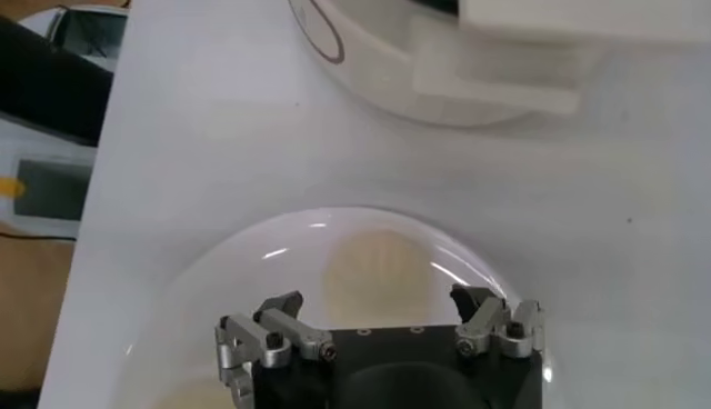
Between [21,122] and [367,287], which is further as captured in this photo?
[21,122]

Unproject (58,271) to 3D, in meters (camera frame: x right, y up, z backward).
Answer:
(-0.785, -0.158, -0.946)

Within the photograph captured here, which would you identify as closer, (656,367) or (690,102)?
(656,367)

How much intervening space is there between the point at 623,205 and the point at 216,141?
348mm

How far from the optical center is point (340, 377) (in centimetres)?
13.5

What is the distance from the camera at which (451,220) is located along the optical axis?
30.0 centimetres

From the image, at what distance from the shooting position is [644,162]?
1.042 ft

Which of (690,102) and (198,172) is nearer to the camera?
(198,172)

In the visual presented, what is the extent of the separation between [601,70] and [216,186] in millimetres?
356

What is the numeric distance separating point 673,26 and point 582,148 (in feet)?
0.723

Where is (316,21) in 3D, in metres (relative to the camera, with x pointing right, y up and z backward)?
(-0.028, 0.127, -0.245)

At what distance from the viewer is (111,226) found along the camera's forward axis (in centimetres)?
28.5

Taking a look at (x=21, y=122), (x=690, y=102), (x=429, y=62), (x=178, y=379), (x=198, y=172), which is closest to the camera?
(x=429, y=62)

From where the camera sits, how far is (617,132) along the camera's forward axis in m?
0.322

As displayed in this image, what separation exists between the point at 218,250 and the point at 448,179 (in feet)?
0.624

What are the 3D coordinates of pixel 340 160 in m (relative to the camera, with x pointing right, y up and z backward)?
(-0.015, 0.042, -0.304)

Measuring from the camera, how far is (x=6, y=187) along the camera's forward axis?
0.747 metres

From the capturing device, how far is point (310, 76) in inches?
12.43

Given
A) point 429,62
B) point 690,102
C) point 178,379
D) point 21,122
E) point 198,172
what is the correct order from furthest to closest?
point 21,122
point 690,102
point 198,172
point 178,379
point 429,62

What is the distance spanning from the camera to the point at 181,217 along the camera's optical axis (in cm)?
28.9

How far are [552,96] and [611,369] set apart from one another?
0.238 metres

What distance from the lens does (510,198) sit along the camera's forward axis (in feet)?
1.005

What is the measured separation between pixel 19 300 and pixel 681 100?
1.351 metres
